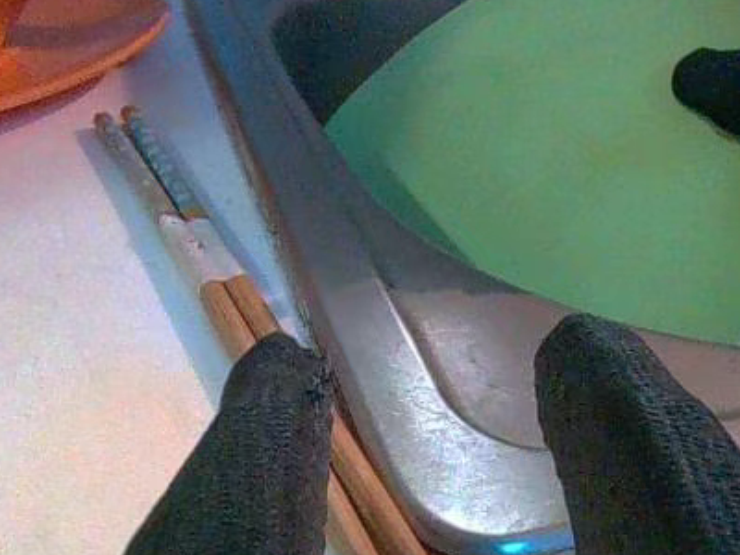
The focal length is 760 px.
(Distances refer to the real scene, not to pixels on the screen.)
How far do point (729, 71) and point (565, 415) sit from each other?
8.66 inches

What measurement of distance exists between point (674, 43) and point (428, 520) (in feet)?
0.768

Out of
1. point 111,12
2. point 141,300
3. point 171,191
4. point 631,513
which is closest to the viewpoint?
point 631,513

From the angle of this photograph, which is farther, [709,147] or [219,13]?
[219,13]

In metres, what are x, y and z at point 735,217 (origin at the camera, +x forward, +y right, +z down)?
(0.258, 0.127, -0.021)

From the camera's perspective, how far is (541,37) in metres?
0.324

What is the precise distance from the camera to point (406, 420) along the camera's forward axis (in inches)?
5.96

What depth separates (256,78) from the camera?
304mm

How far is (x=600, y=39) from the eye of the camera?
1.013 ft

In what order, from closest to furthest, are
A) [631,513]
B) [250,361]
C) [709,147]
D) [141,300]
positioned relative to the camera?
[631,513] → [250,361] → [141,300] → [709,147]

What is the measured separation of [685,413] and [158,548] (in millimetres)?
53

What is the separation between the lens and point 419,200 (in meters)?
0.328

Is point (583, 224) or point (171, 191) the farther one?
point (583, 224)

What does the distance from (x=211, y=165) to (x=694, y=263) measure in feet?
0.556

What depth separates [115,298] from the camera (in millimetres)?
182

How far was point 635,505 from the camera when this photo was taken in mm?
70

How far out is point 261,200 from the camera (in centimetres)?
22.6

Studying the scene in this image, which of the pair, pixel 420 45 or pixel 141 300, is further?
pixel 420 45

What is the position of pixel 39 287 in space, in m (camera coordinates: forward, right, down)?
(0.183, -0.081, 0.003)

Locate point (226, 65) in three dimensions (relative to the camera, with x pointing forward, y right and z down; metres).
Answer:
(0.313, -0.059, -0.087)

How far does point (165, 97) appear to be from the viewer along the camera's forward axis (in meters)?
0.284

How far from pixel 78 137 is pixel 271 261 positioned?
0.094 meters

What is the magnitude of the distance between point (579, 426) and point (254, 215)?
0.495ft
